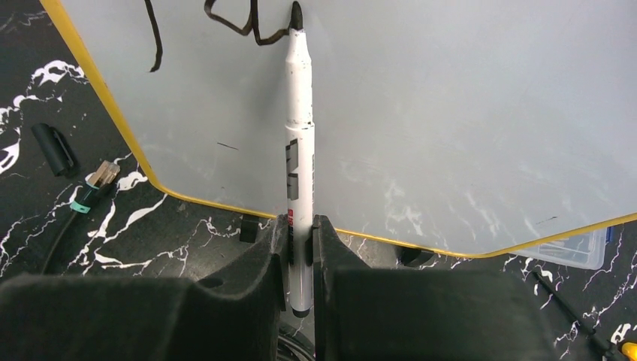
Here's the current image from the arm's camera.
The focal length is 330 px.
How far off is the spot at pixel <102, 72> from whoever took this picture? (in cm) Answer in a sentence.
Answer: Measured from the camera, the spot at pixel <102, 72> is 13 centimetres away.
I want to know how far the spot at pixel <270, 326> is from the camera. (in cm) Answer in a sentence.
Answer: Along the camera's viewing axis, the spot at pixel <270, 326> is 6 centimetres out.
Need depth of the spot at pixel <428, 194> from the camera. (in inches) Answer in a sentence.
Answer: The distance from the camera to the spot at pixel <428, 194> is 7 inches.
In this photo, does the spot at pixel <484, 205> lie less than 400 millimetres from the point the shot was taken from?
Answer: yes
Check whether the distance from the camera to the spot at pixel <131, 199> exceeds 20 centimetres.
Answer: yes
